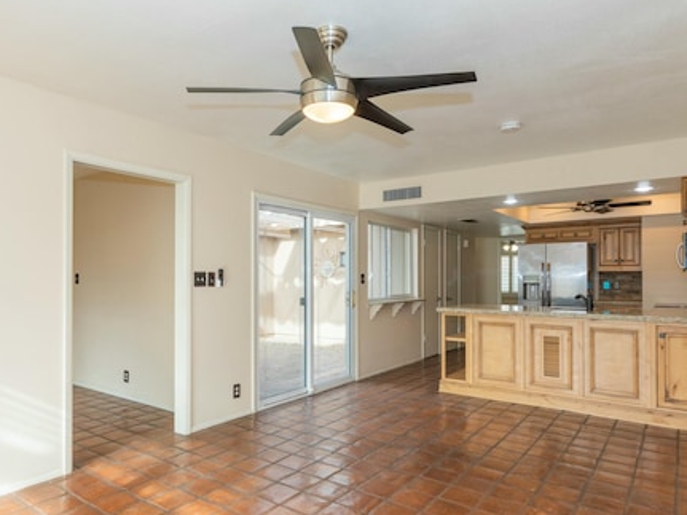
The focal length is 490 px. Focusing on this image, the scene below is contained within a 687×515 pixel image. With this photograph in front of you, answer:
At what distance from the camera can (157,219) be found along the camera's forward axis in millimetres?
4549

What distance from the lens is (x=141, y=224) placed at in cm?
467

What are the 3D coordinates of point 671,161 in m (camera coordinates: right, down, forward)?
(2.71, -0.79, 4.47)

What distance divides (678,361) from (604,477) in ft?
5.73

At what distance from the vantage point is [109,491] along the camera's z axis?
8.91 ft

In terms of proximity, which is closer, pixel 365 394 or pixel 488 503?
pixel 488 503

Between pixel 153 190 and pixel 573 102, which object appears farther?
pixel 153 190

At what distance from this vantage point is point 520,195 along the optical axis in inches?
207

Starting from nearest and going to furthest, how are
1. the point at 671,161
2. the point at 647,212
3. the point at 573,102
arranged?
the point at 573,102 → the point at 671,161 → the point at 647,212

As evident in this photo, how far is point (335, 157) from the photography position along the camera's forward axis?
4743 millimetres

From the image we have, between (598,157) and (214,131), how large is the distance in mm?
3416

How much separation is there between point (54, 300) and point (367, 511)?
2.23m

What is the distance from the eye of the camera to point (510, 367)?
5172mm

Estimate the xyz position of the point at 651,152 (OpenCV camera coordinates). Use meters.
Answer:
(2.59, -0.89, 4.55)

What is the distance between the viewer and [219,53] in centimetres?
254

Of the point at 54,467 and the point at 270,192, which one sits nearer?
the point at 54,467

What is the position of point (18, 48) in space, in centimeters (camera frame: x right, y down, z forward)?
(-168, -108, 241)

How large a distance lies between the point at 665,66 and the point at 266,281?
3.33 metres

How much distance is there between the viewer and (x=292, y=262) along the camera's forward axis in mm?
5058

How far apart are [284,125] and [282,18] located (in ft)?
1.87

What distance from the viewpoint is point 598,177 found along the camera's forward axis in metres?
4.74

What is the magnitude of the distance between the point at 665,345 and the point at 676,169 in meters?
1.47

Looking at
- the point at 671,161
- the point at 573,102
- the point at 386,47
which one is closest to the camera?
the point at 386,47
